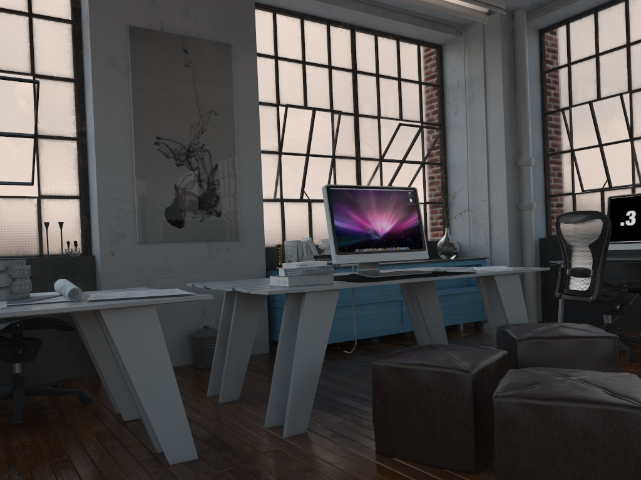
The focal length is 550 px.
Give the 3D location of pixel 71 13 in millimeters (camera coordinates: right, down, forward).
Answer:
(-1919, -1865, 4270)

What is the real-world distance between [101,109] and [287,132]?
174cm

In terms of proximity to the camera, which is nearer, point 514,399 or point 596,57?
point 514,399

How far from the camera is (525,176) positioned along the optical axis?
573 cm

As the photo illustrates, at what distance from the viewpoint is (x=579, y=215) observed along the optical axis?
4.15 m

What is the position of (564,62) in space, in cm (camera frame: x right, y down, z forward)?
(257, -204, 585)

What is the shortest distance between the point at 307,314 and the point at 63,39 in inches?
123

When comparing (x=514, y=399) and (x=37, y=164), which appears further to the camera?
(x=37, y=164)

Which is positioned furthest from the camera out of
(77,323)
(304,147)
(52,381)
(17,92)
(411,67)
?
(411,67)

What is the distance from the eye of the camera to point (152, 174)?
4.25m

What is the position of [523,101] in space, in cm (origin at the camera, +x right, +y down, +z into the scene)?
(209, -159, 572)

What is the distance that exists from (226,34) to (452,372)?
363cm

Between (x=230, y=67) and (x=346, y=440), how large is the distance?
332 cm

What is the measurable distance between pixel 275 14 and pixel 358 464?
4.36 m

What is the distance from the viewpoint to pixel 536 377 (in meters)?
1.90

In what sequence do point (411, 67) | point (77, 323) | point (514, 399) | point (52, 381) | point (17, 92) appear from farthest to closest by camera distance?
point (411, 67) > point (17, 92) > point (52, 381) > point (77, 323) > point (514, 399)

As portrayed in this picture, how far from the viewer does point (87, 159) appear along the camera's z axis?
4.28m

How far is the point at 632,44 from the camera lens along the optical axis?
5.25m

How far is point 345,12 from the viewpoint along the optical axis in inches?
212

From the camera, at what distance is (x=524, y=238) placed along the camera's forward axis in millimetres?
5760

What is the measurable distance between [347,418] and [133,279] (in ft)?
7.05

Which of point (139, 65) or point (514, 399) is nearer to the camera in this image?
point (514, 399)

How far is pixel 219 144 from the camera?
4.56 m
